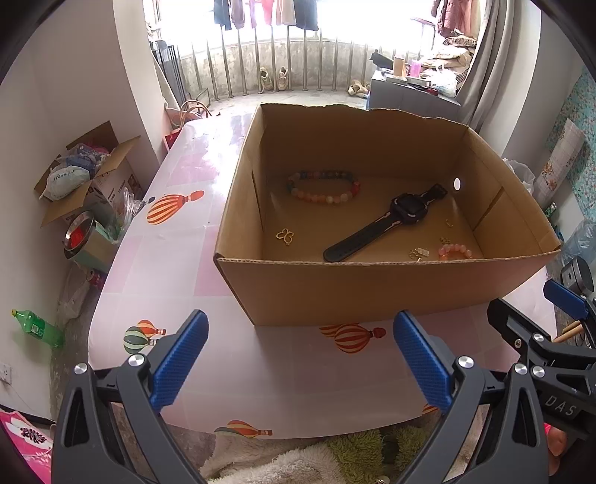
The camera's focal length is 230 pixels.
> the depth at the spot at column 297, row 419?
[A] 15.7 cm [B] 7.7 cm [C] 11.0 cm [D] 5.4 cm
[A] 15.7 cm
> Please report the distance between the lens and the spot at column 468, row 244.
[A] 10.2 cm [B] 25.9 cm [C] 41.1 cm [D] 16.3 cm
[B] 25.9 cm
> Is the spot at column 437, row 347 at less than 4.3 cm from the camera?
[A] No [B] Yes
[A] No
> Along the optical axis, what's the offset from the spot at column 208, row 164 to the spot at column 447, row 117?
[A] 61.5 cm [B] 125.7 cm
[A] 61.5 cm
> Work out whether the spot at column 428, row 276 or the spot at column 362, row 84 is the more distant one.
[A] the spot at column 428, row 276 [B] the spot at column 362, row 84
[B] the spot at column 362, row 84
